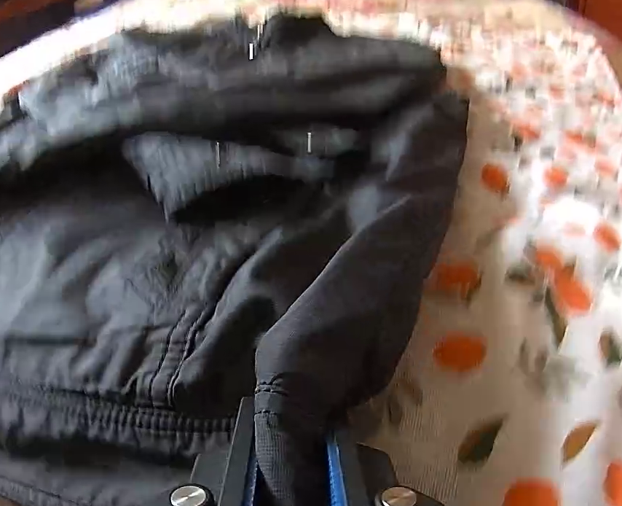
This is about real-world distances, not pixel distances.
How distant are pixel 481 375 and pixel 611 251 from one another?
0.477 feet

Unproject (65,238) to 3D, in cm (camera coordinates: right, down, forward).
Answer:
(-12.8, -1.0, 21.8)

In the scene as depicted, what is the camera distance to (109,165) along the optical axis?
10.84 inches

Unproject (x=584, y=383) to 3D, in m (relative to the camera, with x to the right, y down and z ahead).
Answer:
(0.120, 0.053, 0.170)

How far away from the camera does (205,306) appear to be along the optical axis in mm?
180

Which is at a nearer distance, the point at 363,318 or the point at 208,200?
the point at 363,318

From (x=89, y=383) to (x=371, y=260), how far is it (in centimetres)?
11.3

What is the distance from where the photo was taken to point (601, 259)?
238 mm

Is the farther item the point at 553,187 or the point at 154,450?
the point at 553,187

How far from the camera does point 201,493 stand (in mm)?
71

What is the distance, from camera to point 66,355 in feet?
0.528

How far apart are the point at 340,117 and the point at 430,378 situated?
0.196 m

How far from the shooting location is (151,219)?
23.3 centimetres

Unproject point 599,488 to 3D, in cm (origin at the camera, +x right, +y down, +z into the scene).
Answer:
(10.9, 8.4, 13.0)

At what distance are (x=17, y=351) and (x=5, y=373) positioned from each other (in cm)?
1.2

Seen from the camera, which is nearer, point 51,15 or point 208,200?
point 208,200

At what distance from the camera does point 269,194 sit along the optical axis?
9.61 inches

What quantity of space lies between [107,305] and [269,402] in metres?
0.113

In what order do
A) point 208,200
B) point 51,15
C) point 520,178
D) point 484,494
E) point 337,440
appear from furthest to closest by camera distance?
point 51,15 > point 520,178 > point 208,200 > point 484,494 > point 337,440

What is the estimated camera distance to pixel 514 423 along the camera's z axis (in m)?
0.156

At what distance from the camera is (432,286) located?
0.220m

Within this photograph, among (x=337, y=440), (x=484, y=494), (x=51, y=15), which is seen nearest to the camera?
(x=337, y=440)

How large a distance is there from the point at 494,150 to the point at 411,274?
0.785 feet
